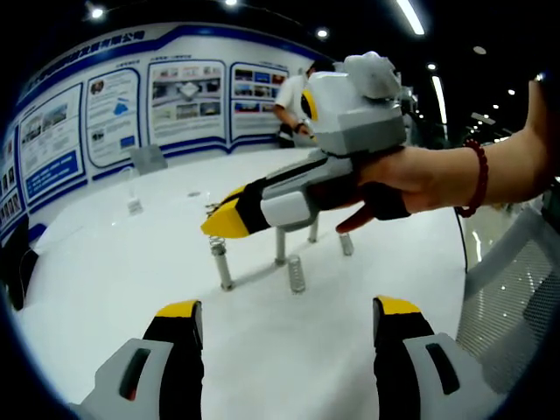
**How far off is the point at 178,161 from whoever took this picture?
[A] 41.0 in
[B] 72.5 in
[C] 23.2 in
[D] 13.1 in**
B

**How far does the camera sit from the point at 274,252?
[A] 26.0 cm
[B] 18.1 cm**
A

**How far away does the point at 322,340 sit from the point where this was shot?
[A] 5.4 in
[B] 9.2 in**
A

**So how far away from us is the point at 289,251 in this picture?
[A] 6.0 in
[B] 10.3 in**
B

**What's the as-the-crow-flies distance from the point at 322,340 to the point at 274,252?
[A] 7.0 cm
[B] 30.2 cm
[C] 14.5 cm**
C

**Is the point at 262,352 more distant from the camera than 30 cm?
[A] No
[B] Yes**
A

